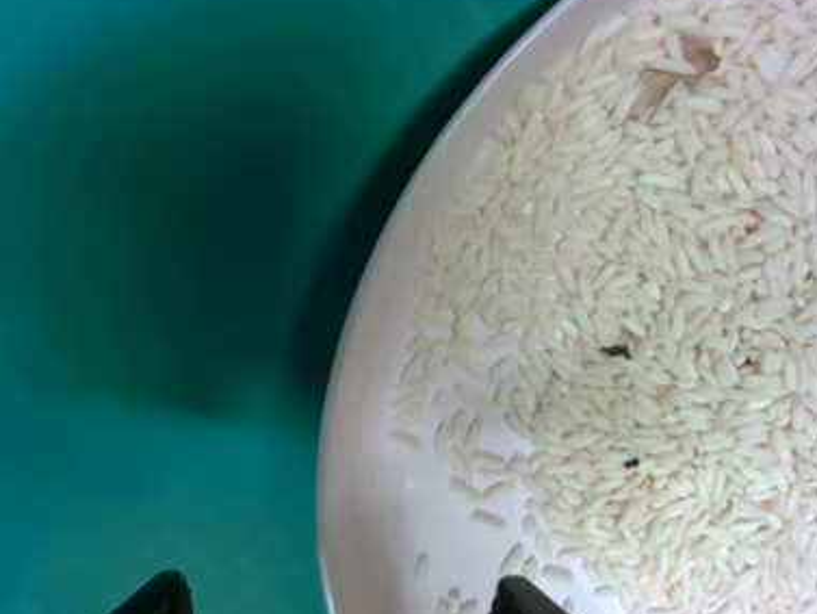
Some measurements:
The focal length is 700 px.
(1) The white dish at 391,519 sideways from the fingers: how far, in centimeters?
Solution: right: 0.9 cm
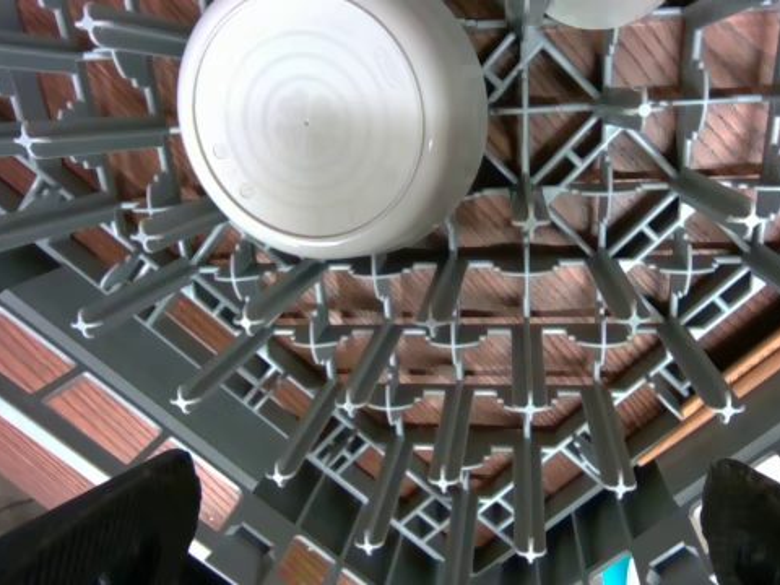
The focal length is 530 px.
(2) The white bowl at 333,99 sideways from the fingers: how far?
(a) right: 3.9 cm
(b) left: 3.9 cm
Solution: b
